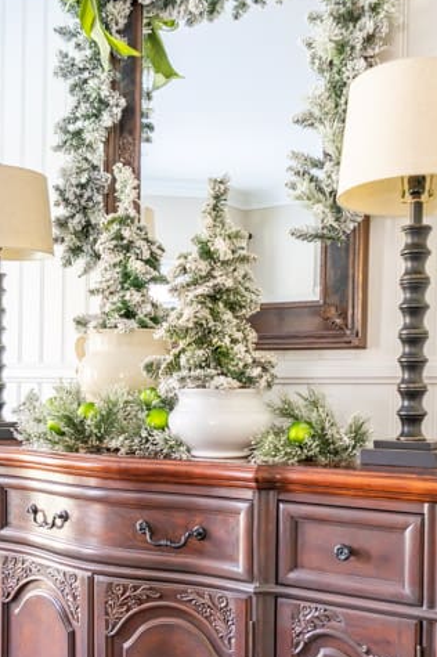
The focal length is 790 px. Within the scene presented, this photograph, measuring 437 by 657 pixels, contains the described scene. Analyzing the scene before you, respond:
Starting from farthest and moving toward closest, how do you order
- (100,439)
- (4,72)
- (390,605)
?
1. (4,72)
2. (100,439)
3. (390,605)

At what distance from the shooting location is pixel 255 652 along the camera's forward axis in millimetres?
1542

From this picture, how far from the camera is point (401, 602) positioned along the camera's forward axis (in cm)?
141

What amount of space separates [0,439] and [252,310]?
0.84 metres

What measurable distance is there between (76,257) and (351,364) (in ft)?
3.12

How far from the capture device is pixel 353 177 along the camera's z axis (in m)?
1.59

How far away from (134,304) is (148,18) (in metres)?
0.91

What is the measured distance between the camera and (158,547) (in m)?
1.66

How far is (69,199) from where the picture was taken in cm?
247

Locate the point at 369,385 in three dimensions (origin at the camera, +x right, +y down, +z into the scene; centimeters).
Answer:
(39, 15, 201)

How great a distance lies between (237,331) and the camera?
5.84 feet

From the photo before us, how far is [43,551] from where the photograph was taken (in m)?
1.86

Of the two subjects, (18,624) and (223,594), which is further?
(18,624)

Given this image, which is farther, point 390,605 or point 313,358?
point 313,358

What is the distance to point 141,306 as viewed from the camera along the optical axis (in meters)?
2.08

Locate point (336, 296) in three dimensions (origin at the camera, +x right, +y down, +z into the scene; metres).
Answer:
(0.30, -0.08, 2.04)

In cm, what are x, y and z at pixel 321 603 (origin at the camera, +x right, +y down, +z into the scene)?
(20, 54, 150)

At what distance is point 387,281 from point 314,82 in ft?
1.81

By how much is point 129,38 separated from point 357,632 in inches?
71.4

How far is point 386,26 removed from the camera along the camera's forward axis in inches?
77.7

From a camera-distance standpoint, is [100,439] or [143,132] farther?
[143,132]

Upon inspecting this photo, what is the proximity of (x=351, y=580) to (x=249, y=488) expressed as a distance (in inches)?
10.4

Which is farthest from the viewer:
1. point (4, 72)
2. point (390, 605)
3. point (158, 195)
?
point (4, 72)
